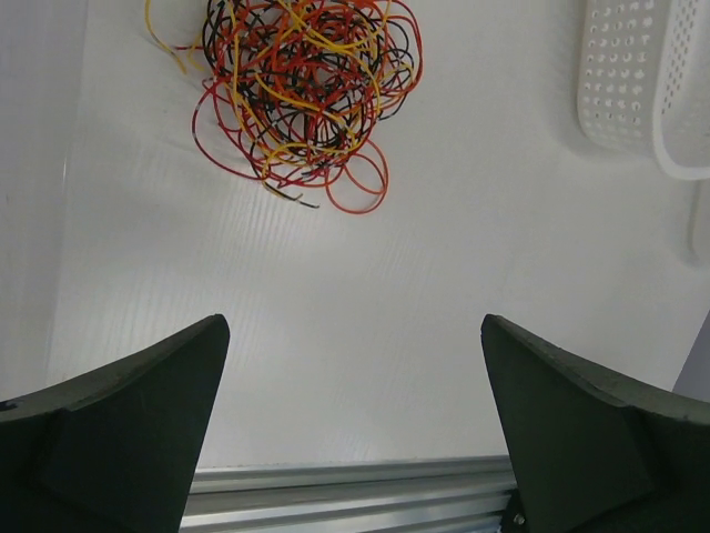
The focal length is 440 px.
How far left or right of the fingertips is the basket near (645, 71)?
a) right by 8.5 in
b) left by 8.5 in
a
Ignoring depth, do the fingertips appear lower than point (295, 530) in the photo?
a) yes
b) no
b
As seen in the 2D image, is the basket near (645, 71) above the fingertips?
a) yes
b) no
a
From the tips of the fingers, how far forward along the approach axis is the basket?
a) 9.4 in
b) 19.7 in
a
